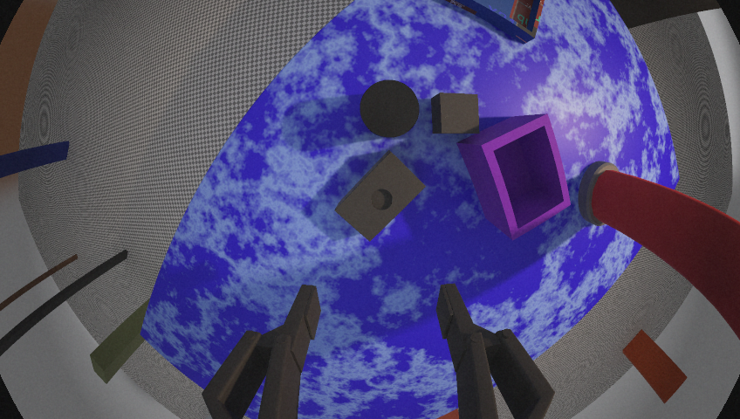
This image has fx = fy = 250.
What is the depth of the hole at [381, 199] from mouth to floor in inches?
Around 0.2 inches

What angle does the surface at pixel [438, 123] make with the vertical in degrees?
Around 2 deg

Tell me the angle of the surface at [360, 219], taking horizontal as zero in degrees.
Around 0 deg

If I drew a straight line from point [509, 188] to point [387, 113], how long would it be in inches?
Around 6.4 inches

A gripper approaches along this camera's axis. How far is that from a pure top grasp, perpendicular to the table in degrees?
Around 16 deg

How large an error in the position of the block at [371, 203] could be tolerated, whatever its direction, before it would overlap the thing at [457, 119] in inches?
Around 1.7 inches

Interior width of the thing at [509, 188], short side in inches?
Around 2.3 inches

